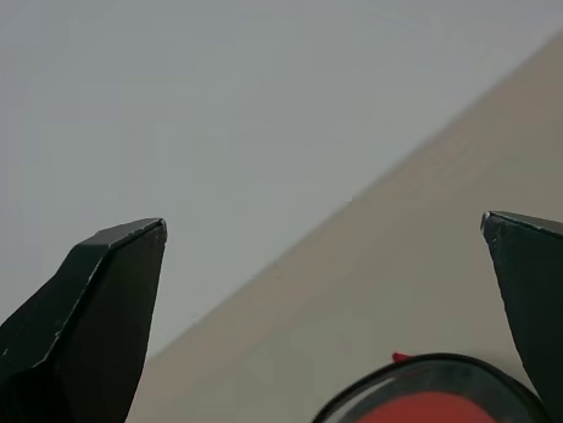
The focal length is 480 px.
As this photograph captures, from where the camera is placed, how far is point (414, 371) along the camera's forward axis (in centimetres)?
28.9

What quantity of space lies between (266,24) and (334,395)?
42.1cm

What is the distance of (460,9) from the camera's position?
57.0 cm

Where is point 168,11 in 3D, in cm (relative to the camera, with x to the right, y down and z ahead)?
(-13.7, -24.3, 56.6)

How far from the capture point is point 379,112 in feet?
2.013

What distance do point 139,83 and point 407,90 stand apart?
1.116ft

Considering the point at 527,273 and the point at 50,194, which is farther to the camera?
the point at 50,194

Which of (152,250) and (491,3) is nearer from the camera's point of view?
(152,250)

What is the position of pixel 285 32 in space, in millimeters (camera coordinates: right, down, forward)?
(5, -219, 575)

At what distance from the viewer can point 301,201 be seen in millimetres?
656

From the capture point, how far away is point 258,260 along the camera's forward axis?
689mm

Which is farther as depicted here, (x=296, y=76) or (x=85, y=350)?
(x=296, y=76)

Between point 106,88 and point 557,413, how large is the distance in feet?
2.010

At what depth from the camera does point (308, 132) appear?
621mm

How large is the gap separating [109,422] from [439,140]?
578 millimetres

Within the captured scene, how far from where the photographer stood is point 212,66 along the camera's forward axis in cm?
59.0

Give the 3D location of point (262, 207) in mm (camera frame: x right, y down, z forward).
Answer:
(-26, -5, 659)

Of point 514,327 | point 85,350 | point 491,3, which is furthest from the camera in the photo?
point 491,3

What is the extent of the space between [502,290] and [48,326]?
0.084 metres

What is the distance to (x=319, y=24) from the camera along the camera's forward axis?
57.3 centimetres

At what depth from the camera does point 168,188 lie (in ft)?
2.128

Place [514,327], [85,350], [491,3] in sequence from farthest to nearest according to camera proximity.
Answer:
1. [491,3]
2. [514,327]
3. [85,350]

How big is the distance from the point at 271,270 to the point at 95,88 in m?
0.329
